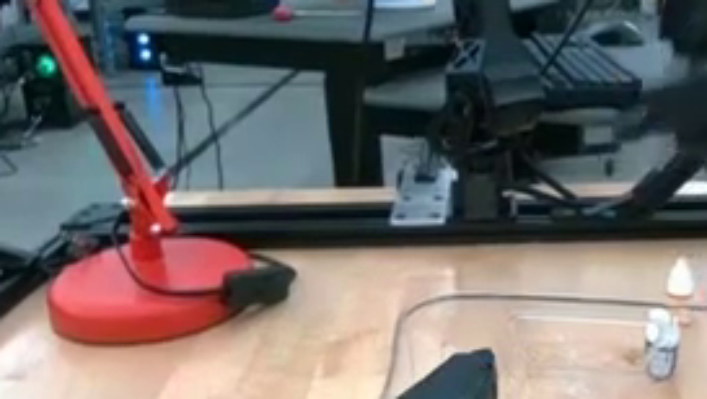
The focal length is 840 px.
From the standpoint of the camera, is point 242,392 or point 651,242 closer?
point 242,392

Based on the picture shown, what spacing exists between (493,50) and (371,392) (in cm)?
32.9

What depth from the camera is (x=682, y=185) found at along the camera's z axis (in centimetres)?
80.1

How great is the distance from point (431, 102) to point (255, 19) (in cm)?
35.0

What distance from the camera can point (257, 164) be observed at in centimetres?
316.4

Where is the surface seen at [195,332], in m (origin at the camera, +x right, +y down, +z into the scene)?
(-0.107, 0.095, 0.629)

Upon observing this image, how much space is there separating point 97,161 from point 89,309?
11.797 feet

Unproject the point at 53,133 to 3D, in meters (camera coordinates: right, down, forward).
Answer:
(-1.467, -0.328, 4.681)

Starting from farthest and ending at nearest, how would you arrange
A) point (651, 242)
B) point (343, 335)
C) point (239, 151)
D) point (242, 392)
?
point (239, 151), point (651, 242), point (343, 335), point (242, 392)

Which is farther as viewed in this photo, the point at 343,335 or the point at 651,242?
the point at 651,242

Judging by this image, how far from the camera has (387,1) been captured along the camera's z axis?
1306mm

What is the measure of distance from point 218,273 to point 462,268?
0.626 feet

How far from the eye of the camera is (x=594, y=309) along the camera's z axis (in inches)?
23.71

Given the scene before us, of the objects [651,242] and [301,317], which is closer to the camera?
[301,317]

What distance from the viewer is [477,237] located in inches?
29.46

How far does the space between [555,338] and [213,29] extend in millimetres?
797

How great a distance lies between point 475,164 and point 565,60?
401mm

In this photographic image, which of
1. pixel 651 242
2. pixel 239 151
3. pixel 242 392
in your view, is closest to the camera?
pixel 242 392

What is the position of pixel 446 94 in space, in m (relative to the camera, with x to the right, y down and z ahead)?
(0.084, -0.093, 0.746)

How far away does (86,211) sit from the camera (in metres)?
0.825

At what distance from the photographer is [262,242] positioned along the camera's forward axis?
778 mm

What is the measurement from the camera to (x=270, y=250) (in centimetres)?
77.4

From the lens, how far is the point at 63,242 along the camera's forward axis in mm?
758
